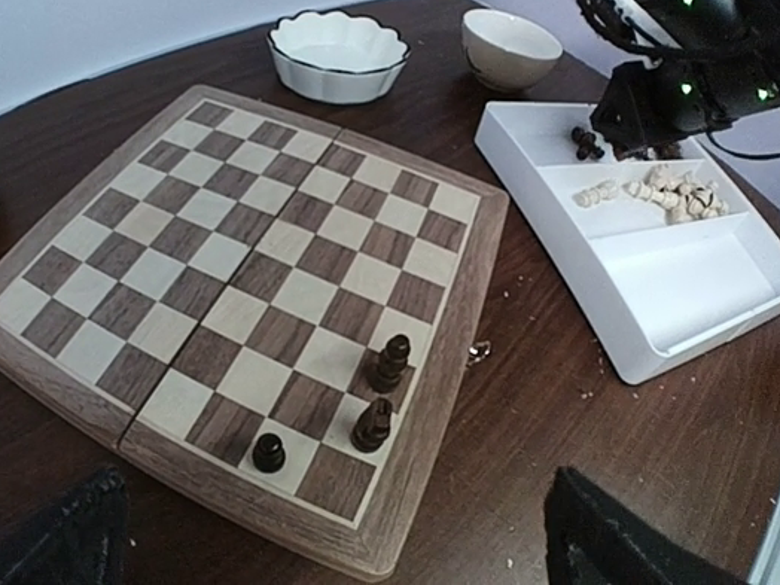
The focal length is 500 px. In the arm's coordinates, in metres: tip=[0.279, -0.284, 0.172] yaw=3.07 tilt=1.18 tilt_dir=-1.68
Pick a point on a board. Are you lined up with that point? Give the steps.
Board: pixel (246, 243)
Where the gripper would land, going straight down: (303, 573)
Error right in the picture ~ -0.045 m
Error up in the picture ~ 0.185 m
Picture right, in the arm's axes = (cos(yaw), sin(yaw)) = (cos(3.07), sin(3.07)) = (-0.997, 0.072)
Picture up, in the arm's axes = (-sin(yaw), cos(yaw)) = (-0.072, -0.997)
Move = error right * picture right + error up * picture up = -0.045 * (-0.997, 0.072) + 0.185 * (-0.072, -0.997) = (0.032, -0.188) m
Target = tip + move = (0.279, -0.284) + (0.032, -0.188) = (0.311, -0.472) m
Length of the move = sqrt(0.032**2 + (-0.188)**2) = 0.191 m
Lined up (within 0.02 m)? 0.191 >= 0.02, so no
